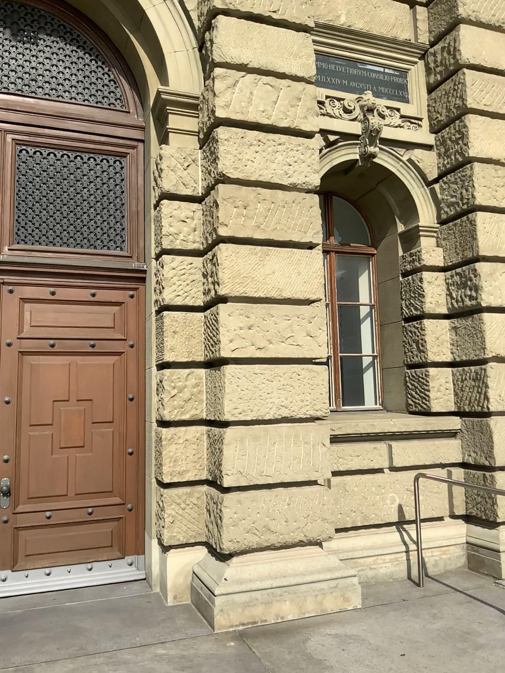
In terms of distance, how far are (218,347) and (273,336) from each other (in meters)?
0.47

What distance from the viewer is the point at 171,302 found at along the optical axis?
4.91 meters

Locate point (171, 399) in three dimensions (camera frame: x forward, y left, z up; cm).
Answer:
(487, 70, -61)

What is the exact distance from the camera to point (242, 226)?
475 centimetres

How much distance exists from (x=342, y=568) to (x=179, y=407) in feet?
6.16

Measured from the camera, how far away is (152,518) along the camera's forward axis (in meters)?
4.76

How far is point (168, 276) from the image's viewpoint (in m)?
4.96

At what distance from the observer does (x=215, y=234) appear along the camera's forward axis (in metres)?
4.70

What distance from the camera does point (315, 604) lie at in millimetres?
4344

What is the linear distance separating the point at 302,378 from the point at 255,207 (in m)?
1.51

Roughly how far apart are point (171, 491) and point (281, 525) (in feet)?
3.16

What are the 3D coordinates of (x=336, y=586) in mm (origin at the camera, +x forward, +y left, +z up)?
(4441, -676, -2038)

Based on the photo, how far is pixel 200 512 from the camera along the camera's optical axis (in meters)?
4.70

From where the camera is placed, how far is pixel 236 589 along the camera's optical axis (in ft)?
13.5

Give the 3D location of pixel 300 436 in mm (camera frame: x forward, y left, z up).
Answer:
(4629, -400, -886)

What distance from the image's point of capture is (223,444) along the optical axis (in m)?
4.50
